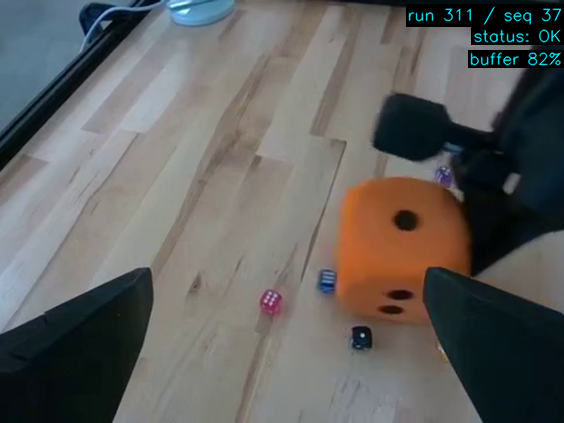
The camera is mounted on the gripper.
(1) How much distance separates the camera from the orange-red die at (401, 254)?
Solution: The orange-red die at (401, 254) sits about 23.5 cm away.
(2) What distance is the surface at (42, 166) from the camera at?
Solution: That's 40.5 cm.
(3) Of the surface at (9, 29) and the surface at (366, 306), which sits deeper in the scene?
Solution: The surface at (9, 29), it's more distant.
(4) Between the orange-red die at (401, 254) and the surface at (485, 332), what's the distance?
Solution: I'd say 15.2 cm.
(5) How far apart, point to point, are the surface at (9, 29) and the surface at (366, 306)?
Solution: I'd say 303.3 cm.
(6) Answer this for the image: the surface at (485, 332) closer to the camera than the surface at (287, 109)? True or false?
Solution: true
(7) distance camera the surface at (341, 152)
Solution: Approximately 39.7 cm.
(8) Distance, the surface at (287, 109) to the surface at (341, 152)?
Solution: Estimated: 8.8 cm.
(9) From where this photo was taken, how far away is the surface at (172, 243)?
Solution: About 34.2 cm from the camera.
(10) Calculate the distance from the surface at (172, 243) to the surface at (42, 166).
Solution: 19.5 cm
